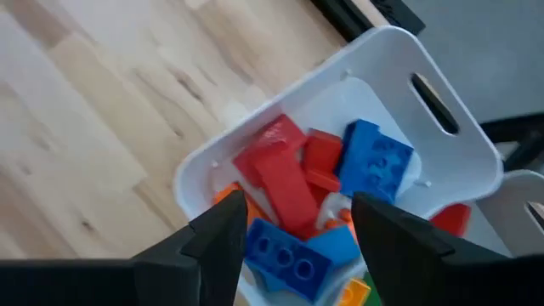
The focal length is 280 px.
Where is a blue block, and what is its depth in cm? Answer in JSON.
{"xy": [293, 268], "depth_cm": 19.9}
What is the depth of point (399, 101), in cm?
23.9
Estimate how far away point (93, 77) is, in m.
0.26
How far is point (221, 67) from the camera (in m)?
0.26
